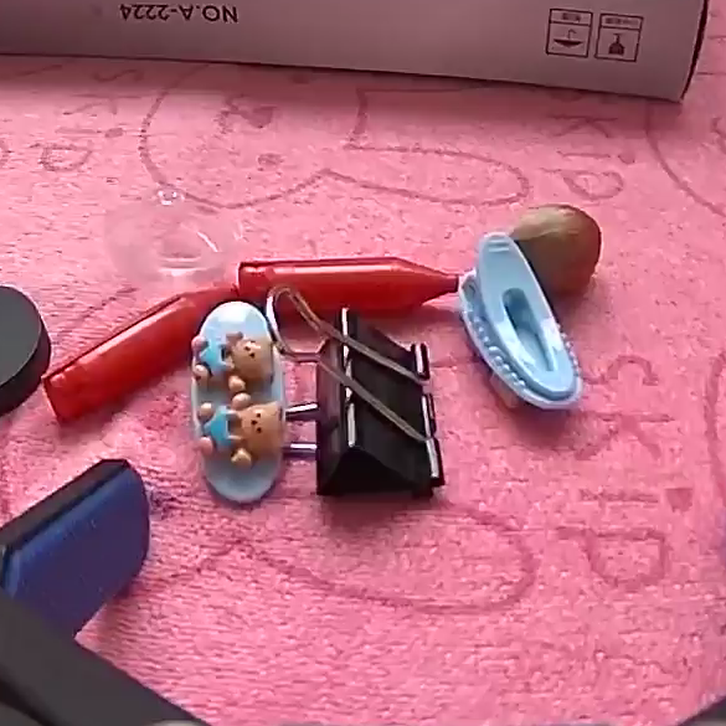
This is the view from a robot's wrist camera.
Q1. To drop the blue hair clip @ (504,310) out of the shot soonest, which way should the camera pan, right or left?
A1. left

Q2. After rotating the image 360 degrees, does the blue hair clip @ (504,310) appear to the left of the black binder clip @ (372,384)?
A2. no

